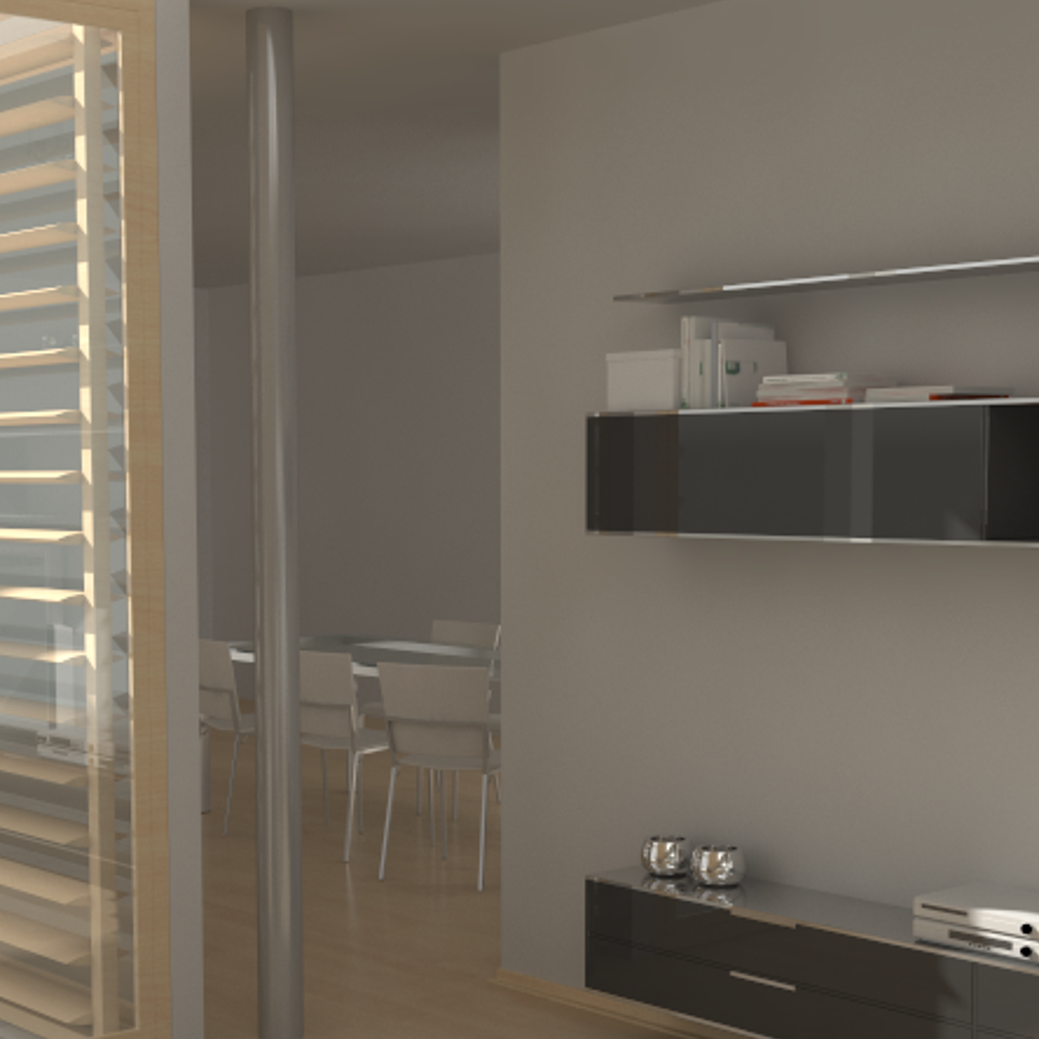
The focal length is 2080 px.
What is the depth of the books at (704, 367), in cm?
516.7
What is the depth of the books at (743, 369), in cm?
510.2
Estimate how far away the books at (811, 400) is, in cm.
487.6
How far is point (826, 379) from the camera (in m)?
4.87
